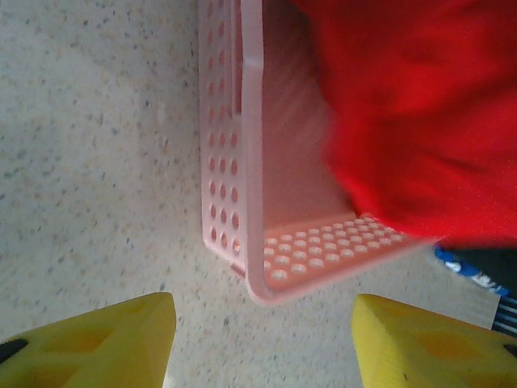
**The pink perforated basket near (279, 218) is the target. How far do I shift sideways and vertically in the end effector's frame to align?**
right 1.3 centimetres / down 6.4 centimetres

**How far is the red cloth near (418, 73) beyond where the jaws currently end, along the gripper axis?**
about 8.9 centimetres

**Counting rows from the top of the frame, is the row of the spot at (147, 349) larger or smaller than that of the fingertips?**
larger

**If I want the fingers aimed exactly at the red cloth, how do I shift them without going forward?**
right 7.2 centimetres / up 5.7 centimetres

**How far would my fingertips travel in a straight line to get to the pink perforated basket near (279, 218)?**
about 16.9 centimetres

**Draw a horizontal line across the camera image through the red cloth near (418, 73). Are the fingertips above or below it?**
below

